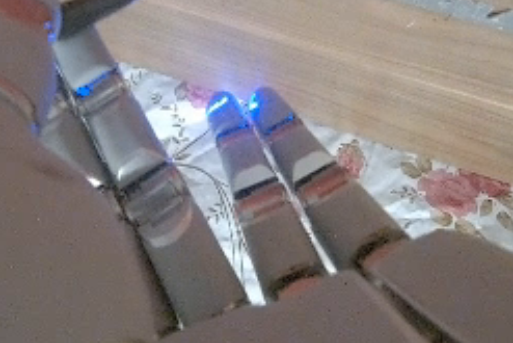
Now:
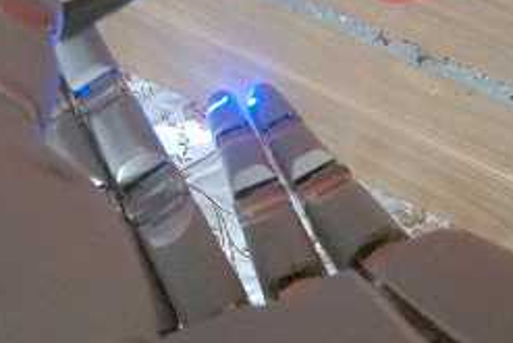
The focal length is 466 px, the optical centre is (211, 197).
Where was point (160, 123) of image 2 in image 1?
[154, 108]
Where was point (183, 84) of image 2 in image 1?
[170, 64]
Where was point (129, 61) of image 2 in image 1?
[120, 51]
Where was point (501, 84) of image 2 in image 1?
[475, 2]
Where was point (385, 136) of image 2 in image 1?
[373, 83]
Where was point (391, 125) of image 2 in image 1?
[377, 70]
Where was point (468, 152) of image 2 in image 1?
[458, 86]
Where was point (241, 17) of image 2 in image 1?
out of view
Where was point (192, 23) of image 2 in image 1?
out of view
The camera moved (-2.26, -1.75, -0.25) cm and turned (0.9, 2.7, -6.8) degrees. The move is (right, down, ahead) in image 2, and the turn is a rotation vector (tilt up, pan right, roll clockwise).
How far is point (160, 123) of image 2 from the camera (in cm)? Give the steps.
Match in image 1: (154, 108)
Lens distortion: small, but non-square pixels can throw off triangulation
Depth ≈ 55.0 cm
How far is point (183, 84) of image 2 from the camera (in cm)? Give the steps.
Match in image 1: (170, 64)
Lens distortion: small, but non-square pixels can throw off triangulation
Depth ≈ 51.2 cm
